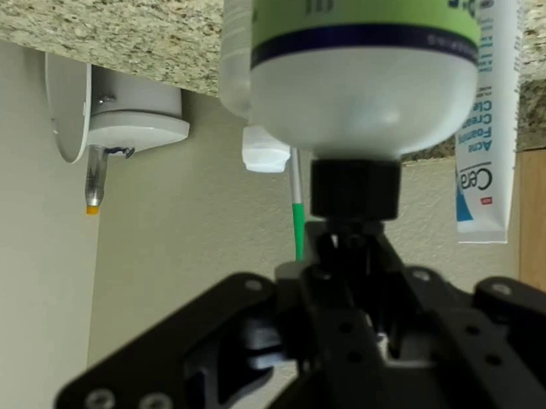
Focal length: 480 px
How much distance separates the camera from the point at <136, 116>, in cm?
114.2 cm
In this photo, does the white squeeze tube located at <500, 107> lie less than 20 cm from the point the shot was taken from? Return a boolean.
false
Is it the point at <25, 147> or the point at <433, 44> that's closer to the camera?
the point at <433, 44>
